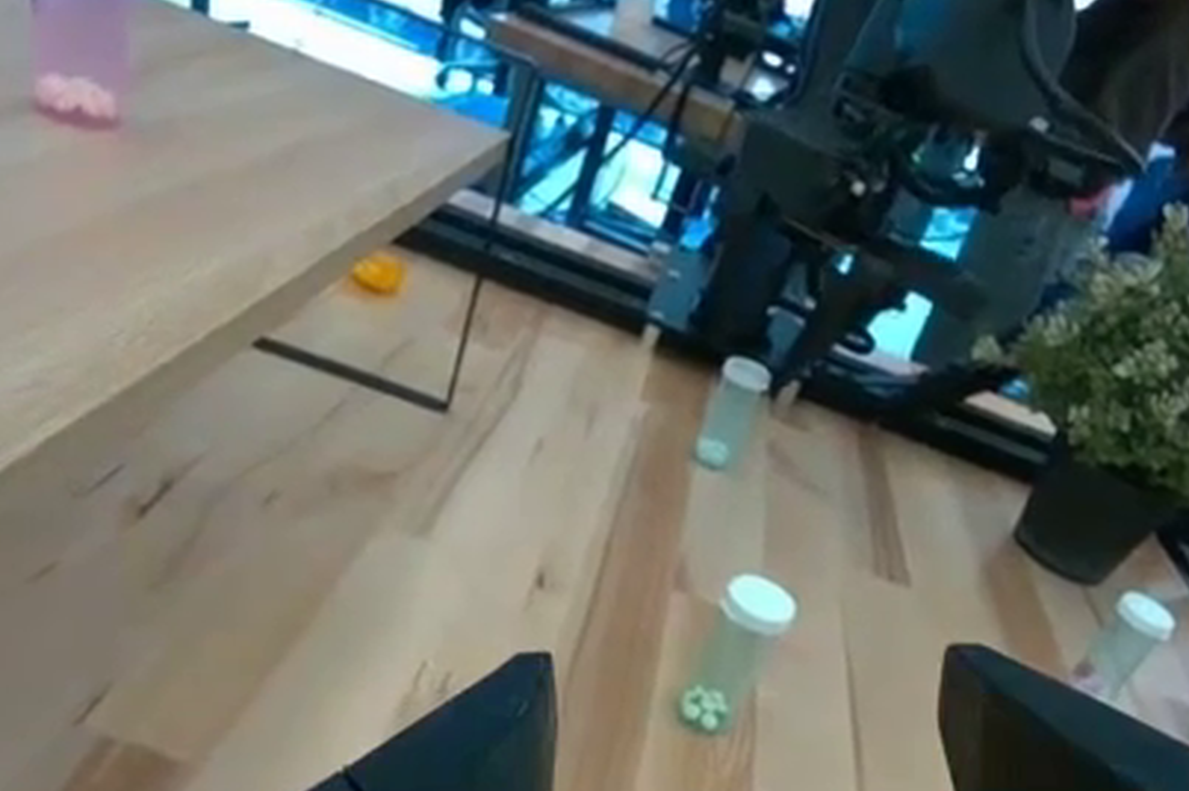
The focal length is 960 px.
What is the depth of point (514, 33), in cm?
177.8
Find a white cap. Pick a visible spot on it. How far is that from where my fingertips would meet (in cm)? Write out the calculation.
Where the fingertips would meet: at (747, 693), depth ≈ 11.0 cm
White cap: at (756, 603), depth ≈ 35.2 cm
Forward = object depth - fingertip depth = 35.2 - 11.0 = 24.2 cm
Right of the fingertips ≈ 2.6 cm
Down from the fingertips ≈ 0.9 cm
Straight-line distance = √(forward² + right² + down²) = √(24.2² + 2.6² + 0.9²) = 24.4 cm
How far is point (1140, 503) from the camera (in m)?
0.562
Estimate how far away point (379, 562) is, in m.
0.394
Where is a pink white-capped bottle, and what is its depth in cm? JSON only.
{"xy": [89, 107], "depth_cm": 26.7}
